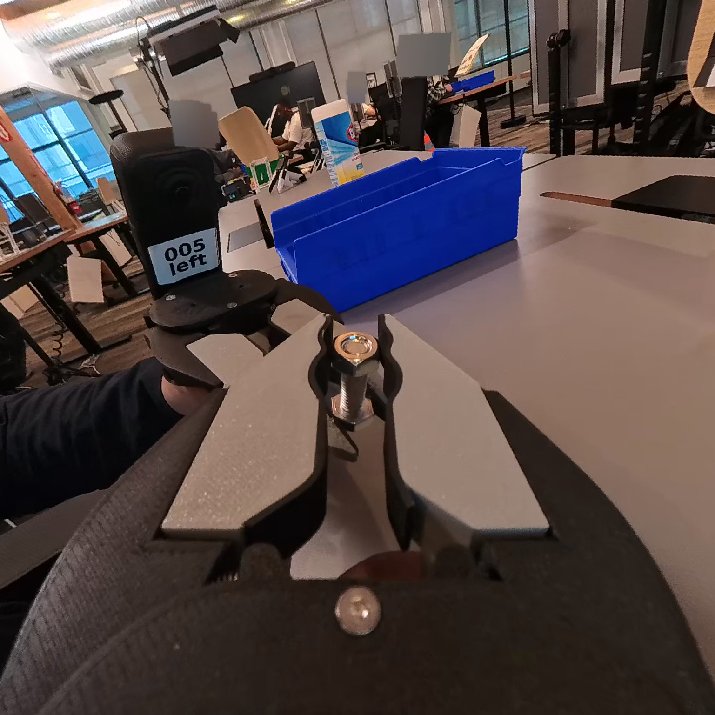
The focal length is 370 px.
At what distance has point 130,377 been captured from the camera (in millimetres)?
307

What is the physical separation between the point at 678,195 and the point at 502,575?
1.862ft

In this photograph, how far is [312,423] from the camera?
0.278ft

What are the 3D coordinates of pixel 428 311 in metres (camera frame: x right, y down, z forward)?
(0.074, -0.049, 0.390)

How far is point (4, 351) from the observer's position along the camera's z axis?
1.730 m

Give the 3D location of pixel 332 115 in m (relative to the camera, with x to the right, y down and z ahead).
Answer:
(-0.056, -0.546, 0.830)

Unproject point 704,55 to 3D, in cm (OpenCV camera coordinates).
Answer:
(26.5, -23.2, 28.3)

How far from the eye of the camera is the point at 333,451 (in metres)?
0.145

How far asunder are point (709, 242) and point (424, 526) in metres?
0.434

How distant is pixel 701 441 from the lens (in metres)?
0.199

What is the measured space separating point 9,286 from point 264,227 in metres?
1.723

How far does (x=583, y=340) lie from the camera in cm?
28.7

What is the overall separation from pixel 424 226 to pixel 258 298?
267 millimetres

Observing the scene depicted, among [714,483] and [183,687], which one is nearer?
[183,687]

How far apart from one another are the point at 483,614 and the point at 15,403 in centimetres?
43.4

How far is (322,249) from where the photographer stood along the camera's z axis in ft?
1.281

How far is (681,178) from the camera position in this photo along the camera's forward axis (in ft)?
1.550

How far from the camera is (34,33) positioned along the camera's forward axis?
13.920 ft

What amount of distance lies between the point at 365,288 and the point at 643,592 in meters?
0.401
